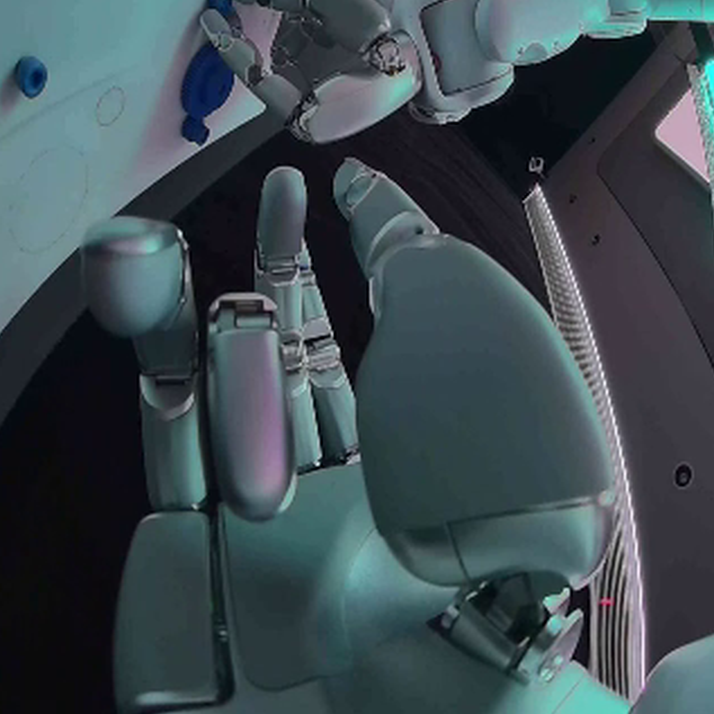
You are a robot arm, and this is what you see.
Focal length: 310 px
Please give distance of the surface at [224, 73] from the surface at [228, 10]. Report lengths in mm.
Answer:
57 mm
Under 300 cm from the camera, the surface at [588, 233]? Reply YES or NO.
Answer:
YES
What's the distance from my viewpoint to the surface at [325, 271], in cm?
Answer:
72.5 cm
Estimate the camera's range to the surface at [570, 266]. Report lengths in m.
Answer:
1.772 m
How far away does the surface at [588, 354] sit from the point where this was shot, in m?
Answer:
1.444 m
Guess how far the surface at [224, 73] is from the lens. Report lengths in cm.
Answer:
19.9 cm
